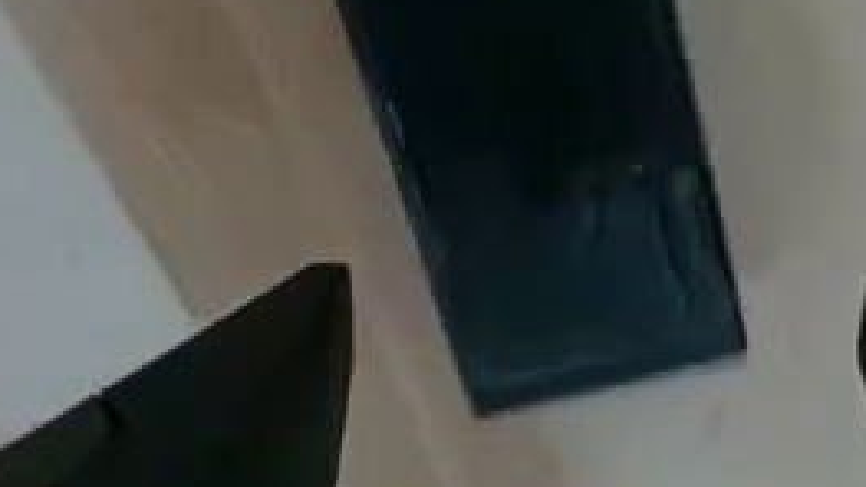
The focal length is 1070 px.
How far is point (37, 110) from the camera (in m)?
0.133
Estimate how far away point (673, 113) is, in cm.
11.5
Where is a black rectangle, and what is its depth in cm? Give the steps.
Location: (541, 126)
Endpoints: (395, 172), (692, 98)
Span in pixels = √((692 − 395)² + (172 − 98)²) = 306 px
Actual span ≈ 3.3 cm
Depth = focal length × actual span / span in pixels = 1070 × 3.3 / 306 = 11.5 cm
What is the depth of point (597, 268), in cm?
12.1
